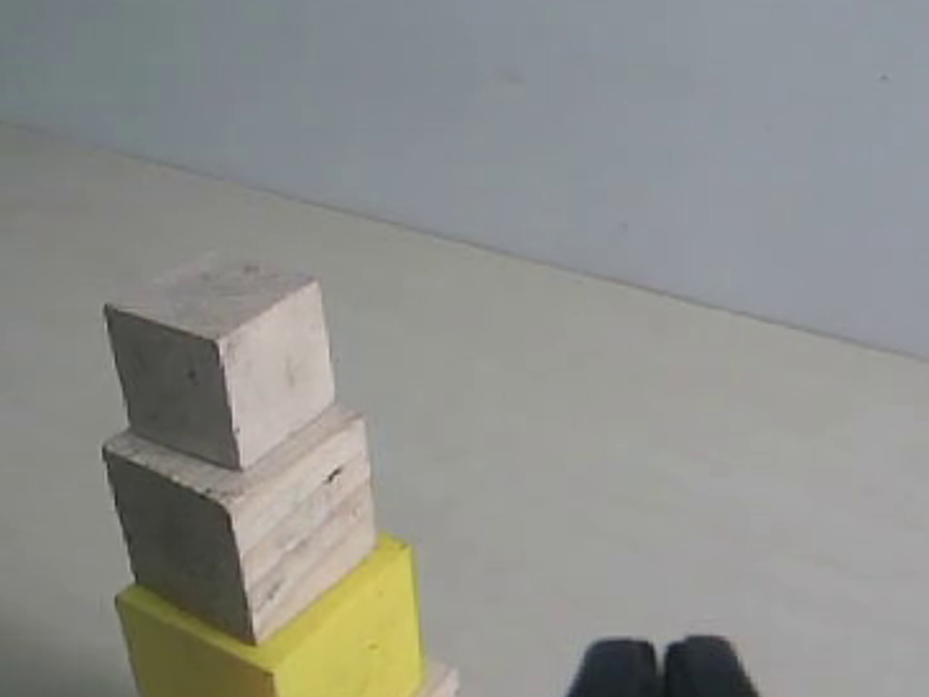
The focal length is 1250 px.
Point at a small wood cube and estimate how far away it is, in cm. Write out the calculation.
Pixel: (220, 343)
Edge pixels: (121, 387), (327, 340)
Size in the image = sqrt((327 - 121)^2 + (387 - 340)^2) = 211 px
Real size: about 5.3 cm
Distance = focal length * real size / size in the image = 1250 * 5.3 / 211 = 31.4 cm
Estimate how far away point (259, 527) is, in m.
0.328
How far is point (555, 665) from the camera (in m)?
0.529
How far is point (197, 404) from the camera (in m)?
0.321
